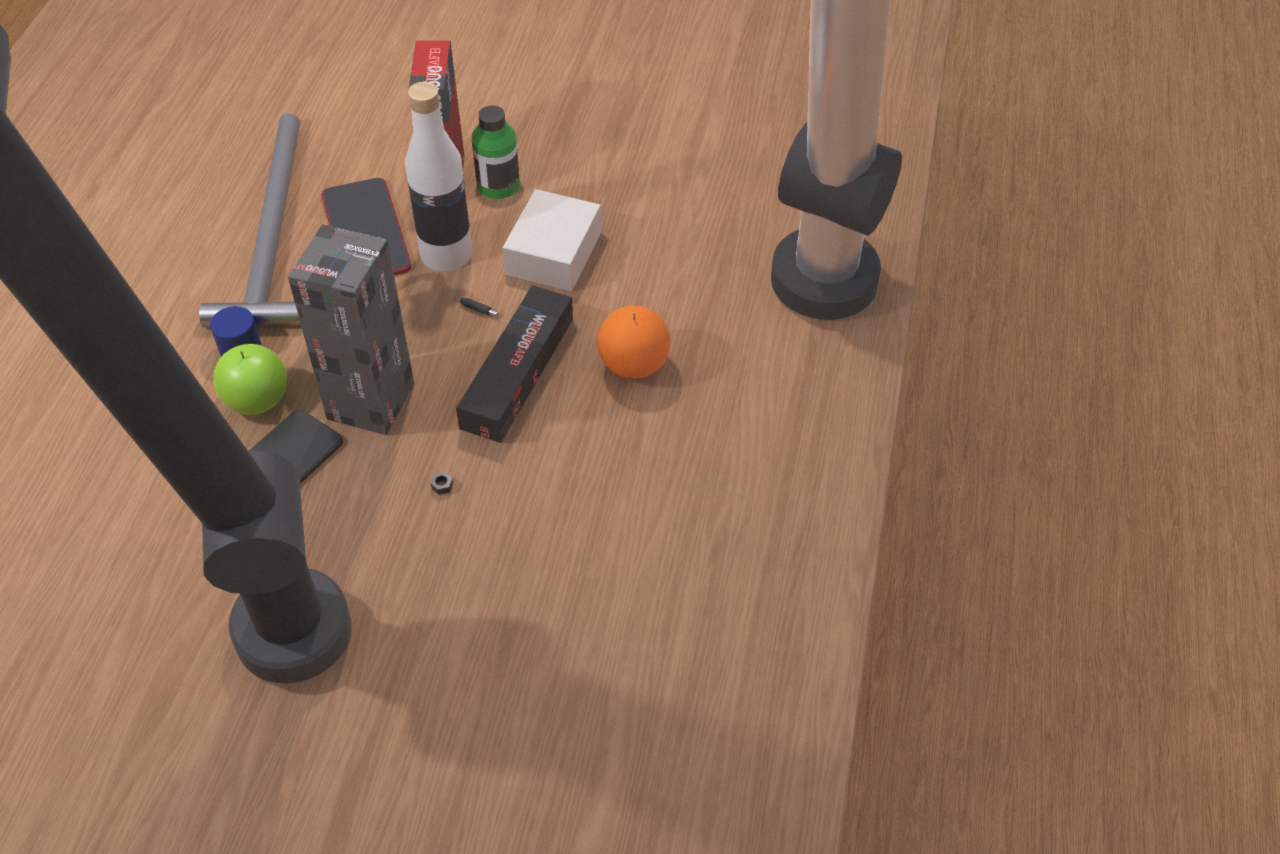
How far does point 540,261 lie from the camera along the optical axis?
1566mm

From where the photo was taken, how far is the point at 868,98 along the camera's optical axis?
1.324m

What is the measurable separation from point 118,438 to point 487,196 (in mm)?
507

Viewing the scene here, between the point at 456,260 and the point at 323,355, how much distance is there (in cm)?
26.4

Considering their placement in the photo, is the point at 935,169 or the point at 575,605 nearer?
the point at 575,605

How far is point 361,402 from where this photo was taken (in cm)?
142.9

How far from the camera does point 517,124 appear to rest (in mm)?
1762

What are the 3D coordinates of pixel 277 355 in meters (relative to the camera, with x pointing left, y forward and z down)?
(0.391, 1.528, -0.077)

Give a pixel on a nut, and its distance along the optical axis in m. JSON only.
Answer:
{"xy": [441, 478], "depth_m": 1.423}

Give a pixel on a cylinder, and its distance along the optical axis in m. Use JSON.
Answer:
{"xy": [233, 328], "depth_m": 1.493}

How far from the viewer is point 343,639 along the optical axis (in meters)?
1.295

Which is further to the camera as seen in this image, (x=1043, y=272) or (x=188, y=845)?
(x=1043, y=272)

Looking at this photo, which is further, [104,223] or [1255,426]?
[1255,426]

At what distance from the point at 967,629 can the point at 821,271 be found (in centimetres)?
79.8

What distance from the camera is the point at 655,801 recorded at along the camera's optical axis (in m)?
1.221

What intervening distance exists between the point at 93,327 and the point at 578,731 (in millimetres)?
563

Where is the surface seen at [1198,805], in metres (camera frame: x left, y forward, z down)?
(-0.767, 1.945, 0.520)

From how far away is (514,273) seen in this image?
1.596 meters

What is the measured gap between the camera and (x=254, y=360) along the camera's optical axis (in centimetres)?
143.7
